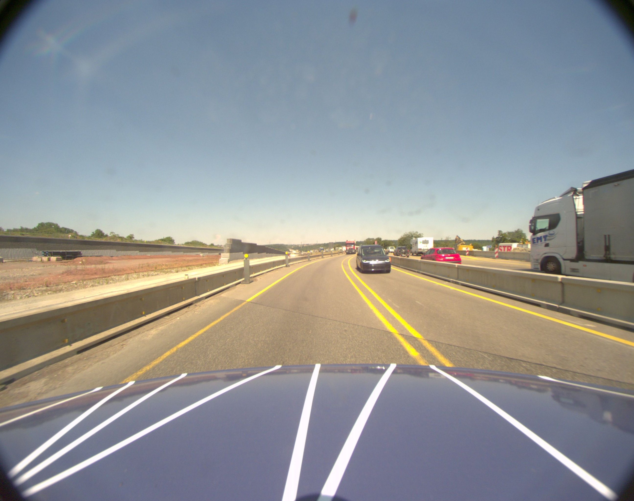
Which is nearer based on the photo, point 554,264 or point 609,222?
point 609,222

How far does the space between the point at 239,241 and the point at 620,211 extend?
51.8 metres

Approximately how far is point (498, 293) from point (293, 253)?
108 ft

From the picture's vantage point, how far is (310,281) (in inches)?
468

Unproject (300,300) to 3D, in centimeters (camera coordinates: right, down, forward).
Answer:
(-61, 161, 760)

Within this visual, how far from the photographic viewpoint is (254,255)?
66521mm

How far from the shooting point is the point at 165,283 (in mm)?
13902

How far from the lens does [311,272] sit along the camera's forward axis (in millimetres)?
16588

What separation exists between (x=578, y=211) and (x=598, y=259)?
81.4 inches

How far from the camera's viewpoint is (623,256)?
7691 millimetres

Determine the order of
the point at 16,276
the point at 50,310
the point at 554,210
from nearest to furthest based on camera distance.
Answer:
the point at 50,310 → the point at 554,210 → the point at 16,276

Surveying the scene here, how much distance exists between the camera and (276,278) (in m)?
14.0

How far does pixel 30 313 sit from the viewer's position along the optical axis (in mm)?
7176

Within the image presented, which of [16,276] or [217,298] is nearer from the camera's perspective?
[217,298]

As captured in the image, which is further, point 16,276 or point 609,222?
point 16,276

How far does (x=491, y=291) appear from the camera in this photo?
6886mm

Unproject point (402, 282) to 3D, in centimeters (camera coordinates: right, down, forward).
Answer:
(409, 142, 1079)

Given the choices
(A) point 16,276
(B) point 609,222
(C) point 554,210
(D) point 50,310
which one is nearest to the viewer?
(D) point 50,310

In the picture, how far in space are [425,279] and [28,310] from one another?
52.0ft

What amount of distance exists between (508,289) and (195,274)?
2081cm

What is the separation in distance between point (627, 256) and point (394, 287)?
7.66 meters

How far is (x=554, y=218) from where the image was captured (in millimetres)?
10317

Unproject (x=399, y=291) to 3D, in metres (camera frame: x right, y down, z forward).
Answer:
(3.09, 1.49, 8.52)
